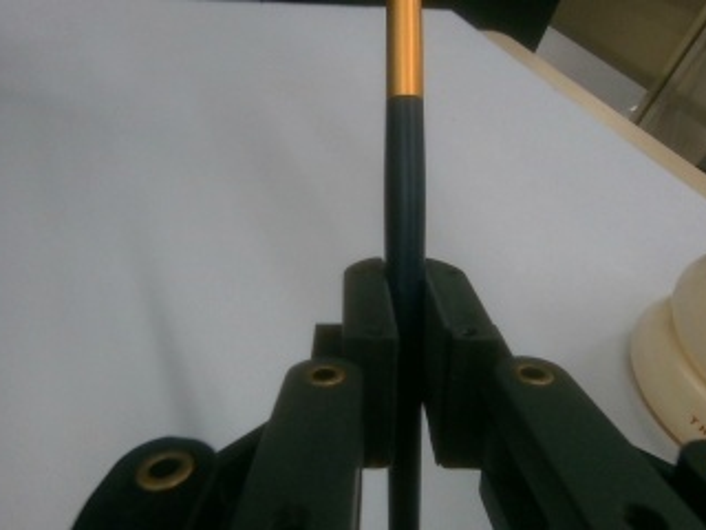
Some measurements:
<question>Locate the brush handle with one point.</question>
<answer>(x=402, y=199)</answer>
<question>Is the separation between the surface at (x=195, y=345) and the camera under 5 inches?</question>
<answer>No</answer>
